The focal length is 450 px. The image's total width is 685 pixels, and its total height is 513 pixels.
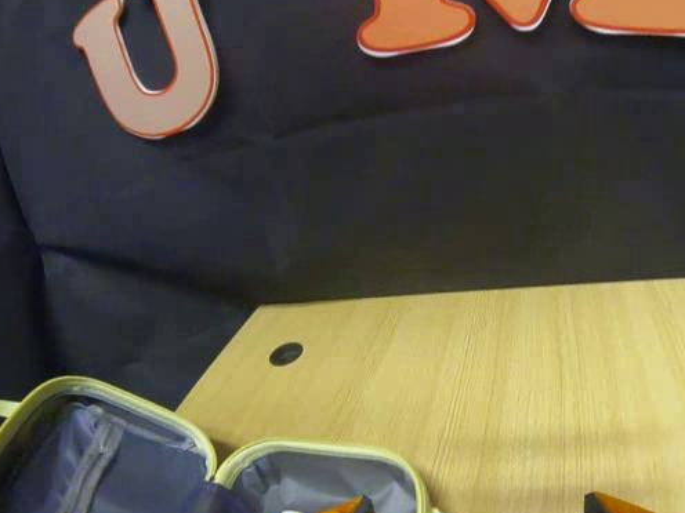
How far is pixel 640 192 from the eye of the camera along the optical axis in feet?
1.396

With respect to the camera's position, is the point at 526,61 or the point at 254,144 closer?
the point at 526,61

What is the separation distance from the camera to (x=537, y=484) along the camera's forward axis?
0.324 metres

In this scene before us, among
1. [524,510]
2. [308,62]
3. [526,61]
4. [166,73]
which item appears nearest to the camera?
[524,510]

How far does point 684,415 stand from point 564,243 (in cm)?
28.7

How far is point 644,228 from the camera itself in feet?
1.492

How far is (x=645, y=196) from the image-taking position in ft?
1.399

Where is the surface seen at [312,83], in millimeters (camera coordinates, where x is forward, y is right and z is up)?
(474, -45, 223)

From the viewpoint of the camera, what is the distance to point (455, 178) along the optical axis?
1.644 feet

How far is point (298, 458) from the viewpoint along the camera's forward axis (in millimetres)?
367

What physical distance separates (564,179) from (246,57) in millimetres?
409

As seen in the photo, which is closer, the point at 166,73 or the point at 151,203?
the point at 166,73

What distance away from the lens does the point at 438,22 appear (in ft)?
1.261

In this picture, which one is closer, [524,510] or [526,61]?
[524,510]

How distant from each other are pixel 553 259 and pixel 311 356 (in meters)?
0.366

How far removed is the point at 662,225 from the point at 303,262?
1.651 feet

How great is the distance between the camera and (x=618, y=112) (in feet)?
1.235

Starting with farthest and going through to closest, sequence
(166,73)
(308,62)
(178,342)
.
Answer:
1. (178,342)
2. (166,73)
3. (308,62)

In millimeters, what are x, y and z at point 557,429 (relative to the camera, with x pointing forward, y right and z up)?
(371, 208, -196)

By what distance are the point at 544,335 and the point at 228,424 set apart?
0.438 metres

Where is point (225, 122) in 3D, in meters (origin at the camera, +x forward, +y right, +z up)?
(0.538, -0.159, 0.196)

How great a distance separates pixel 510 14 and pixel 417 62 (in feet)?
0.365

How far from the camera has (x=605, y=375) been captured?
40.6cm
